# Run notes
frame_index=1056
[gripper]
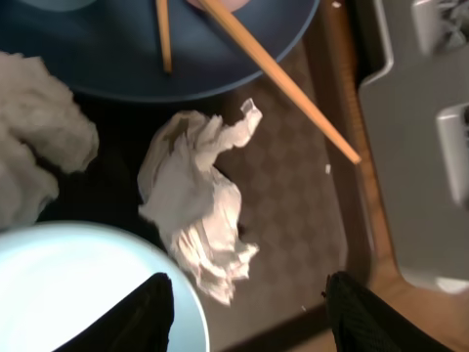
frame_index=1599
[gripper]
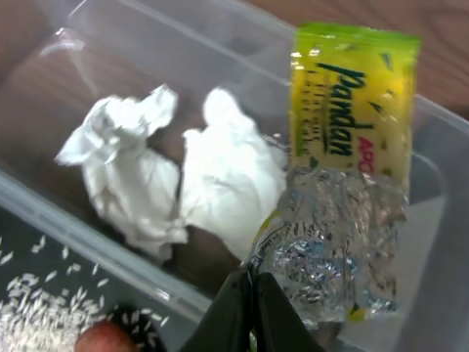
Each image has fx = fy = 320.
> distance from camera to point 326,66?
5.5 in
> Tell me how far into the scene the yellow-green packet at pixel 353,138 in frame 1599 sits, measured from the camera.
5.6 in
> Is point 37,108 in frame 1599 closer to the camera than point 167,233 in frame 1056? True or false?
false
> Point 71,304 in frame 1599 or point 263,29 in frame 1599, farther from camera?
point 71,304 in frame 1599
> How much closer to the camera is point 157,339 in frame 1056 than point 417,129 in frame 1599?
2.9 in
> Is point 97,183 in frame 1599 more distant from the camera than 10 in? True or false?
false
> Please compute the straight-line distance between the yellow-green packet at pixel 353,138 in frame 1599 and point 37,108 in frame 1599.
8.7 in
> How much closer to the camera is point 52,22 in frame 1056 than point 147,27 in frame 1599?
1.8 in
